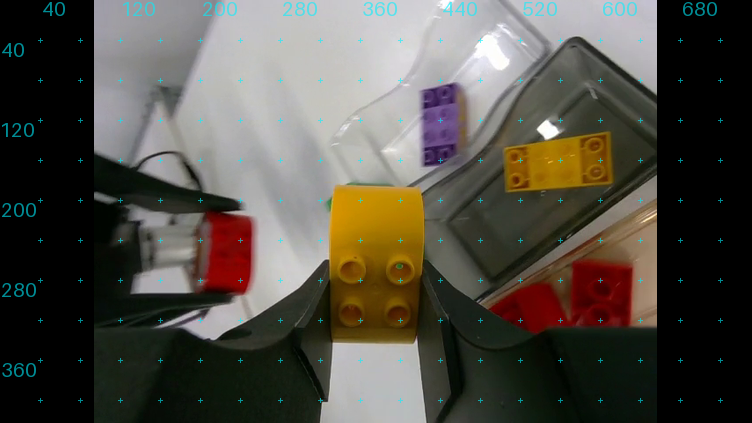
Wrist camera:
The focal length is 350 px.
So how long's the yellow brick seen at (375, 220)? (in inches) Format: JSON {"result_in": 2.2}
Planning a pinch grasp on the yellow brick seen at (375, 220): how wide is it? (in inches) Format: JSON {"result_in": 1.2}
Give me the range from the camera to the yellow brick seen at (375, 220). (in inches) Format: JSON {"result_in": 4.5}
